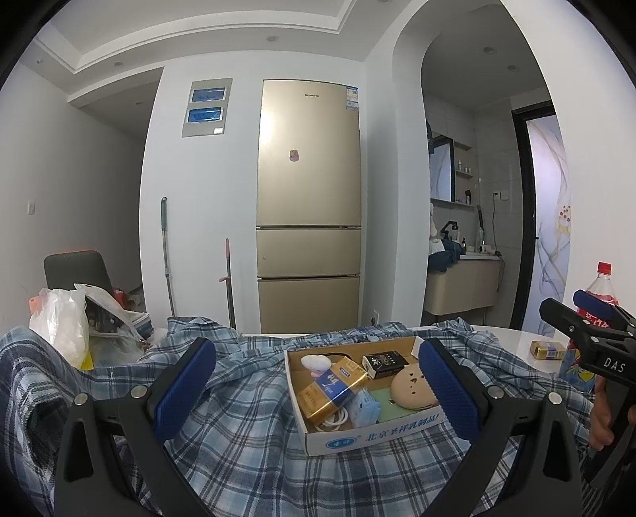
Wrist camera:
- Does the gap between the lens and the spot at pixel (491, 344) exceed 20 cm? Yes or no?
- yes
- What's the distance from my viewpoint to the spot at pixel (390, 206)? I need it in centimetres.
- 142.4 cm
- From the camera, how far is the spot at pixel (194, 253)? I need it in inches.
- 61.1 in
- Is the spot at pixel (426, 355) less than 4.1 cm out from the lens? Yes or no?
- no
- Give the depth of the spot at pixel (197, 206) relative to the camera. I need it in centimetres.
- 150.5 cm
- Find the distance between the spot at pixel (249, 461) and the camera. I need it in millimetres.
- 186 mm
